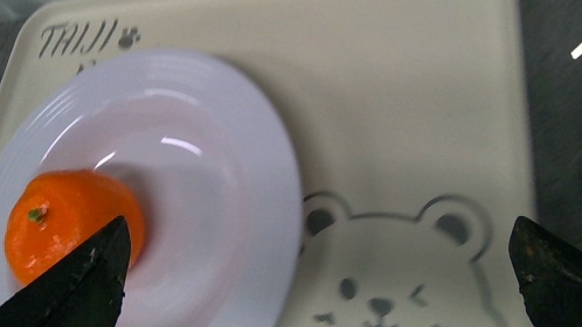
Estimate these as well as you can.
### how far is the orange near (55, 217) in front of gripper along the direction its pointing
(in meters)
Around 0.112 m forward.

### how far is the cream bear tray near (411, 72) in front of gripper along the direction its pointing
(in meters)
Around 0.179 m forward.

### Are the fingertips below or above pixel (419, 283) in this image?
In the image, the fingertips are above pixel (419, 283).

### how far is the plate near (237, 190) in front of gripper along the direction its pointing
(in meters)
Around 0.149 m forward.

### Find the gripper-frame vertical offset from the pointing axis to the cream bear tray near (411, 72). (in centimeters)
Go 4.2 cm down.

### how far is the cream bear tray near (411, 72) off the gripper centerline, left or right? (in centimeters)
Looks like 7.5 cm to the right.

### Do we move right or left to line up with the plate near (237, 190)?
Should be left.

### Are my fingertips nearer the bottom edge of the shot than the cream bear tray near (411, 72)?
Yes.

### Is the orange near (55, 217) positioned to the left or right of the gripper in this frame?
Hmm, left.

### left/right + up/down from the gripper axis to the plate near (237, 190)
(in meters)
The in-plane displacement from the gripper axis to the plate near (237, 190) amounts to 0.029 m to the left and 0.107 m down.

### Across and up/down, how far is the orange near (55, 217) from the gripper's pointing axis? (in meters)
It's 0.123 m to the left and 0.096 m down in the gripper's frame.

